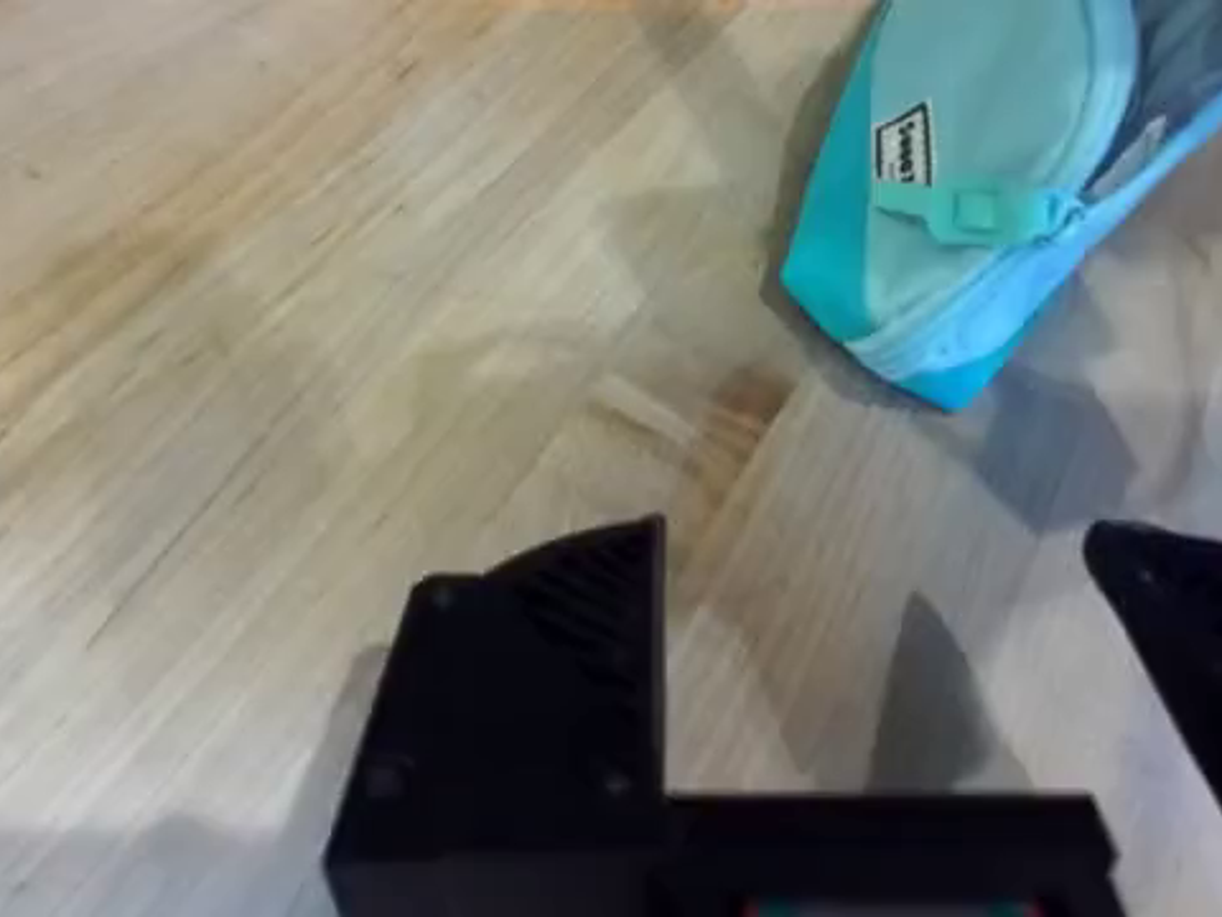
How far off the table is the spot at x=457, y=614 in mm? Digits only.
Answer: 87
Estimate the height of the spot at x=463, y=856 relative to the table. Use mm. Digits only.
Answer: 110
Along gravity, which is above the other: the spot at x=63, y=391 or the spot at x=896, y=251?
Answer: spot at x=896, y=251
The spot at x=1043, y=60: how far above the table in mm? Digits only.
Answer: 85
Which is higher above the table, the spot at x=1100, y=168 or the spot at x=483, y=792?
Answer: spot at x=483, y=792
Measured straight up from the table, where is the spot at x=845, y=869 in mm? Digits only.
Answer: 133
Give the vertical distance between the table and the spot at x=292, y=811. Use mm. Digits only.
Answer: 0
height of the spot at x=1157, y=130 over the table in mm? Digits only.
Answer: 83
